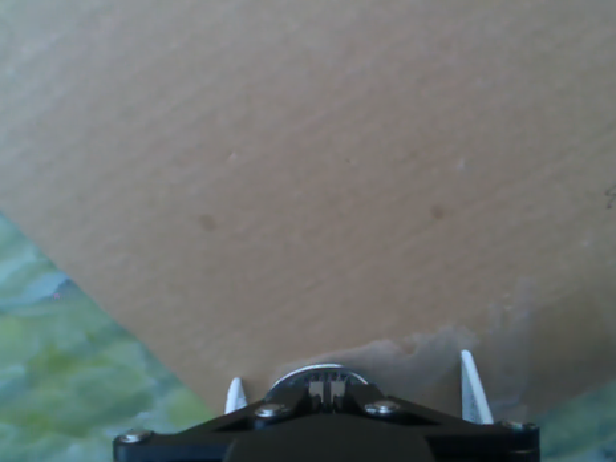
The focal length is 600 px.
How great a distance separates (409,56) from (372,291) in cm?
10.3

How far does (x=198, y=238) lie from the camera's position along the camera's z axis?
9.75 inches

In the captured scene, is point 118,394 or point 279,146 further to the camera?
point 118,394

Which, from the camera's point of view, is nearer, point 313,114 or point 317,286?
point 313,114

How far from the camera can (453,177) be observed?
0.765ft

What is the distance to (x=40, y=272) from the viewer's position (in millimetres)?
265

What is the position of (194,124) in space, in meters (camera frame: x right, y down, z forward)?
(-0.041, -0.039, 0.222)

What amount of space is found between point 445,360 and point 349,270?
0.07m

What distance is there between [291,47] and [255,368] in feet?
0.49

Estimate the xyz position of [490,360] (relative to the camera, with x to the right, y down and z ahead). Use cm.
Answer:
(8.7, 6.2, 28.3)

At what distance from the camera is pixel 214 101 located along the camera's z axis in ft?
0.71

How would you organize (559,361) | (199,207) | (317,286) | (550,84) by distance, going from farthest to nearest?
1. (559,361)
2. (317,286)
3. (199,207)
4. (550,84)

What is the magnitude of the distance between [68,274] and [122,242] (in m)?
0.03

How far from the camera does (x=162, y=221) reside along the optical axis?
244 millimetres

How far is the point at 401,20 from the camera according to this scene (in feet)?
0.67

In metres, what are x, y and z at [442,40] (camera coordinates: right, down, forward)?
(0.047, -0.066, 0.207)

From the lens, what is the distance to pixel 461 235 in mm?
247

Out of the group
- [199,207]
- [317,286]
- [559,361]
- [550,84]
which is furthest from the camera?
[559,361]

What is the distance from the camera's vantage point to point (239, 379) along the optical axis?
28.9cm

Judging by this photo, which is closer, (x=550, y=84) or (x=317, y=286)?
(x=550, y=84)

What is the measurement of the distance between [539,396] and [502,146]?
0.460ft

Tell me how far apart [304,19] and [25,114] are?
106mm

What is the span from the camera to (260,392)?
29.3 cm
